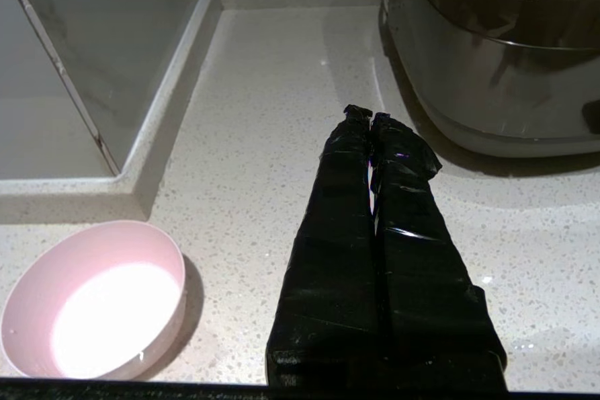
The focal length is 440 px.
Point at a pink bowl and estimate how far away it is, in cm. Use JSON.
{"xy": [95, 302], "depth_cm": 32.4}
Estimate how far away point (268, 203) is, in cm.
39.2
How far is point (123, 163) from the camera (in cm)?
34.8
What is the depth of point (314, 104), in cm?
48.4
